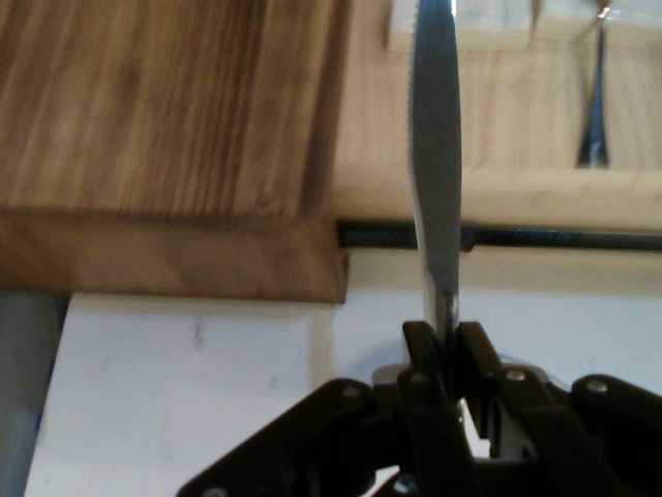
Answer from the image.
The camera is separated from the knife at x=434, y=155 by 16.3 centimetres.
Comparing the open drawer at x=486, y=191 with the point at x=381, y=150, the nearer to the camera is the open drawer at x=486, y=191.
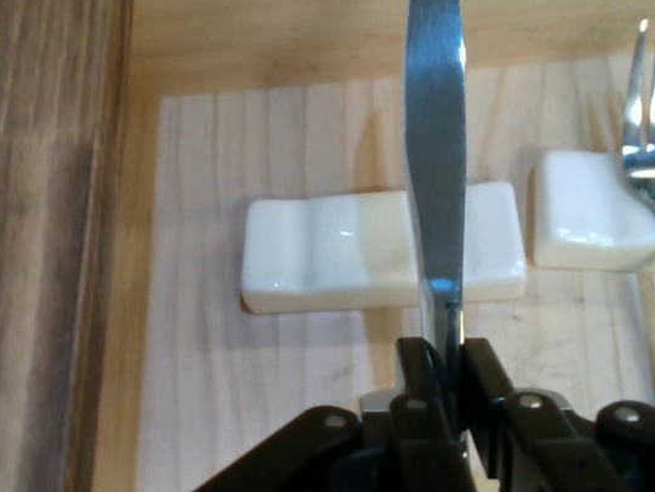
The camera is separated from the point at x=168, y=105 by 33.6 centimetres.
